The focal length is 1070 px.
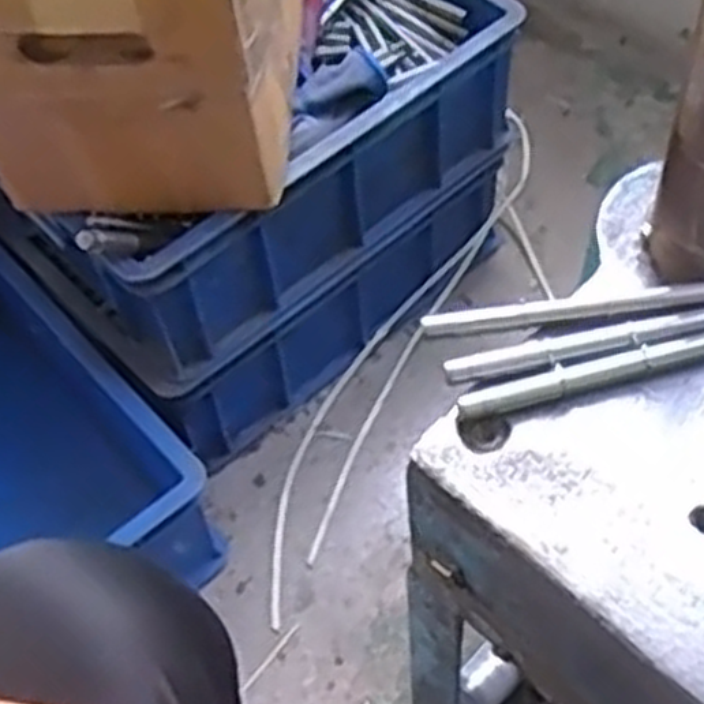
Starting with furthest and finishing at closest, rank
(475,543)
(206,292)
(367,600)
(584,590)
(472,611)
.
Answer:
1. (367,600)
2. (206,292)
3. (472,611)
4. (475,543)
5. (584,590)

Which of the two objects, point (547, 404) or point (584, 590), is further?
point (547, 404)

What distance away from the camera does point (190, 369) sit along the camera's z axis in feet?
2.793

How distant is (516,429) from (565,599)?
77 mm

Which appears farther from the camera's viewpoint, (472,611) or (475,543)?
(472,611)

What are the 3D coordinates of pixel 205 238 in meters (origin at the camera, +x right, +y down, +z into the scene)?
(-0.101, -0.080, 0.758)

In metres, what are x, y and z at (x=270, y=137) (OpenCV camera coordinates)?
(-0.054, -0.146, 0.729)

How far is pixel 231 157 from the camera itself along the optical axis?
72.1 centimetres

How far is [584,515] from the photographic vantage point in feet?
1.466

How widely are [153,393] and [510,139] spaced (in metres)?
0.391

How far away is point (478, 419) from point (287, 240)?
1.279 feet

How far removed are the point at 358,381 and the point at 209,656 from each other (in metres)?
0.590

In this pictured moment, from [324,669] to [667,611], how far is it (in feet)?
1.595

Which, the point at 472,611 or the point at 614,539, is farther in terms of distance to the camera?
the point at 472,611

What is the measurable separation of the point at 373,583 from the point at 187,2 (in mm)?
494

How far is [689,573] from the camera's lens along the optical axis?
1.412 ft

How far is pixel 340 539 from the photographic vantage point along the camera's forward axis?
36.26 inches

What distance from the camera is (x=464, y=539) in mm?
481

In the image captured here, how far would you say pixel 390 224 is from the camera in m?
0.922

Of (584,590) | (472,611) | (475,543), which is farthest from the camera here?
(472,611)

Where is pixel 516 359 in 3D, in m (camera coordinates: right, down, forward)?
(0.074, 0.003, 0.480)

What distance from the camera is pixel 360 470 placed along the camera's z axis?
3.134ft

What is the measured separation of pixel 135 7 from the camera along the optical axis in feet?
2.045
